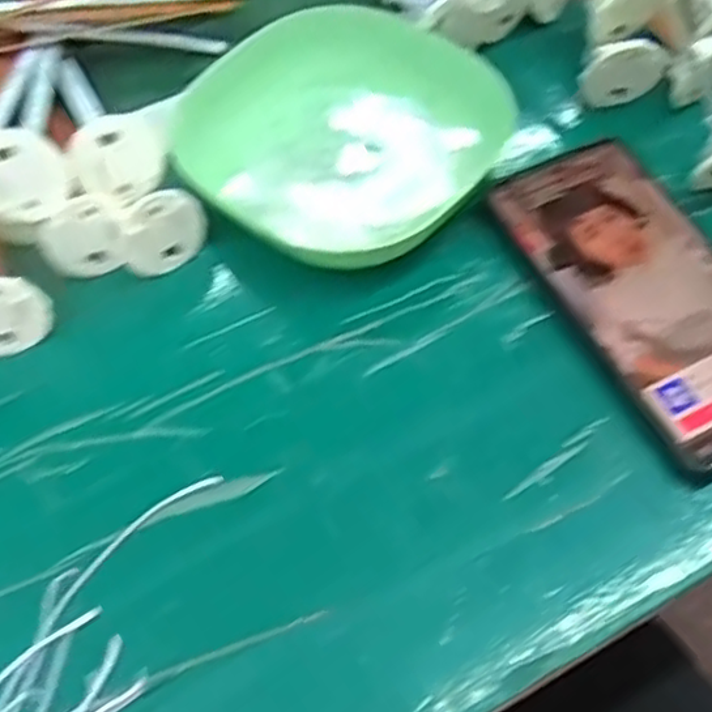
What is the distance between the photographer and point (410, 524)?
11.85 inches

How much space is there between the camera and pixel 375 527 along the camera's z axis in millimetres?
300

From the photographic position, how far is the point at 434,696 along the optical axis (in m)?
0.275

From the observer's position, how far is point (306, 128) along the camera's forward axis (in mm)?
427

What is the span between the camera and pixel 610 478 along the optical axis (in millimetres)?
307

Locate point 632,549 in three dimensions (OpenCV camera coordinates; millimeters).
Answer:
(103, 72, 291)

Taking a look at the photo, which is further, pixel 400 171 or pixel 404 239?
pixel 400 171

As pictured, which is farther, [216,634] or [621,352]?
[621,352]

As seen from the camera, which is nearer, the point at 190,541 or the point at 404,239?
the point at 190,541

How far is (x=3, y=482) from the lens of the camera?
0.319 m

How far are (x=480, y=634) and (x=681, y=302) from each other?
0.535ft

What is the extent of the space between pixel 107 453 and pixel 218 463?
0.153 feet

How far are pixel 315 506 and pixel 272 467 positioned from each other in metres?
0.023

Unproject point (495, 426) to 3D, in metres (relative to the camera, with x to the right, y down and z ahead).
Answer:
(0.057, 0.029, 0.324)

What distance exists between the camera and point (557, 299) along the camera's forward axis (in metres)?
0.344

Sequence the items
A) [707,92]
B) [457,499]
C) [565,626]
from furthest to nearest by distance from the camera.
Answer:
[707,92] → [457,499] → [565,626]

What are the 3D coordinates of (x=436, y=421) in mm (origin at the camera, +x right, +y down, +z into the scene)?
(33, 27, 326)

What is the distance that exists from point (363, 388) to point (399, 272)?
6.1 centimetres

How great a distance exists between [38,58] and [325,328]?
22.1 cm

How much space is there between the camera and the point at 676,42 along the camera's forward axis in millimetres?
391

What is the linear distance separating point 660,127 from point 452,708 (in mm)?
301

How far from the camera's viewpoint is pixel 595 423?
318mm

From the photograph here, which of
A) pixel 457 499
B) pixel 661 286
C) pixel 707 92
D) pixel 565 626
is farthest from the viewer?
pixel 707 92
